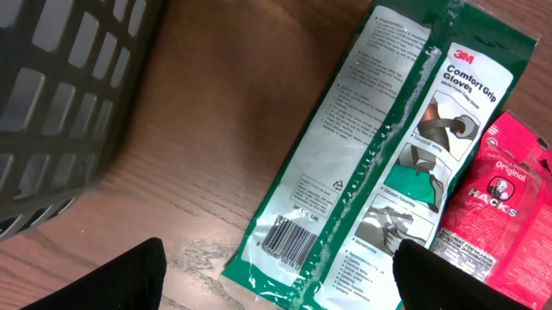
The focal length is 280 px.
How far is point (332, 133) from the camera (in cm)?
23.0
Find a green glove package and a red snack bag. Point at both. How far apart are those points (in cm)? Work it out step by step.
Green glove package: at (432, 67), depth: about 22.6 cm
Red snack bag: at (493, 241), depth: about 21.0 cm
Difference across the image: about 14.2 cm
Depth difference = 22.6 - 21.0 = 1.6 cm
Total distance = sqrt(difference across the image^2 + depth difference^2) = sqrt(14.2^2 + 1.6^2) = 14.3 cm
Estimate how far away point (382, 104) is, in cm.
22.6
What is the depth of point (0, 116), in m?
0.109
